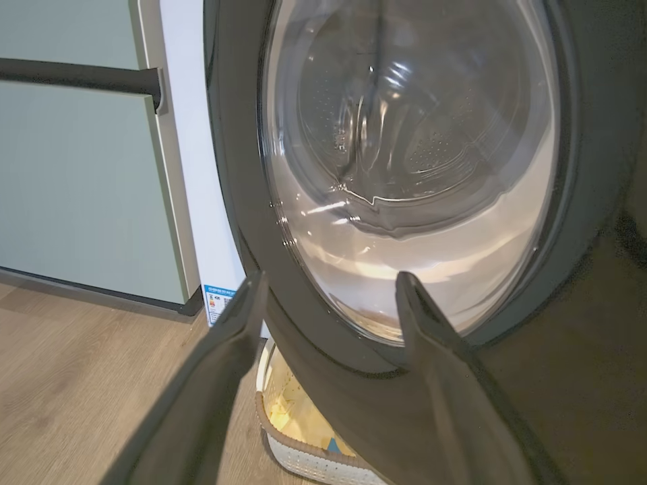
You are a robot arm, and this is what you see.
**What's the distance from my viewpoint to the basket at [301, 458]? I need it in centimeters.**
41.9 cm

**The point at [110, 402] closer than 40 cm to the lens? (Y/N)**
N

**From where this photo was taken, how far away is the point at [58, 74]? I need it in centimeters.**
41.9 cm

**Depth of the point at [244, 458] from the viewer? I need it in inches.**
20.1 in

